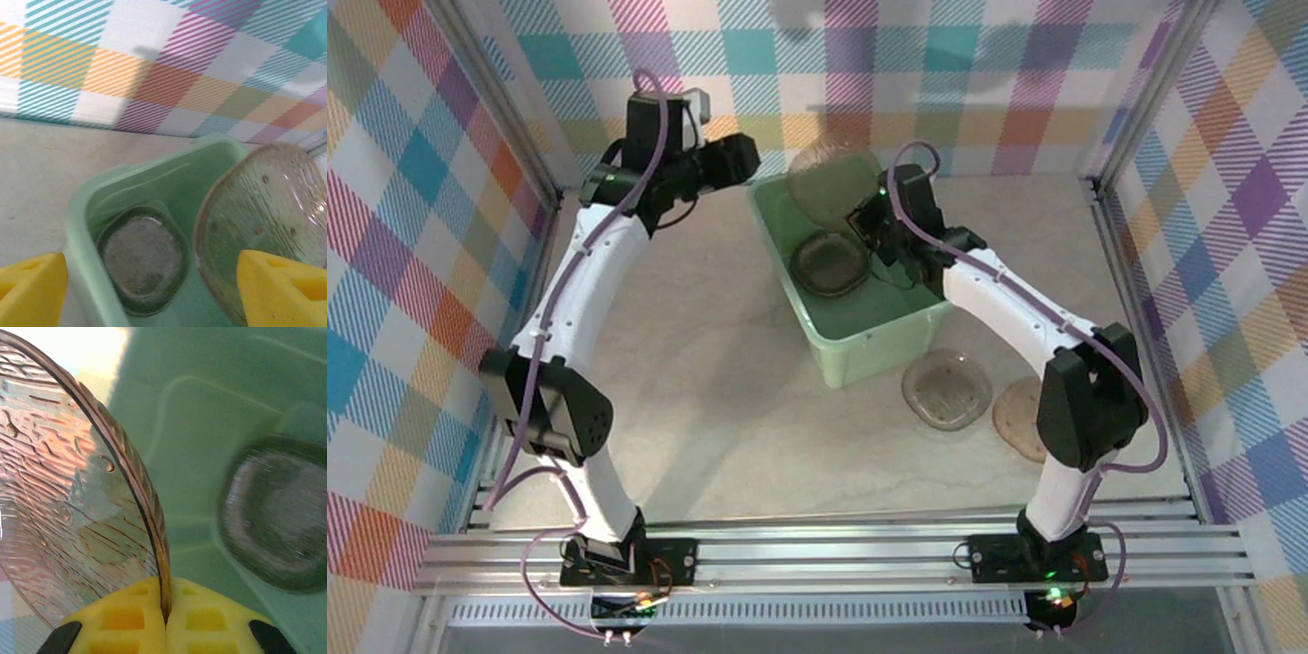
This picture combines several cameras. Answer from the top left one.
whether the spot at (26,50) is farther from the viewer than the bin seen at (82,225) yes
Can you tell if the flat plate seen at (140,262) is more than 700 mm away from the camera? no
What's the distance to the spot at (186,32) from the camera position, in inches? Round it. 14 in
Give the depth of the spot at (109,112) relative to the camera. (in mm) 480 mm
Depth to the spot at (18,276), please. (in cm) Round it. 7 cm
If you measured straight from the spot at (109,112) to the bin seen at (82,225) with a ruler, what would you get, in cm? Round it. 30 cm
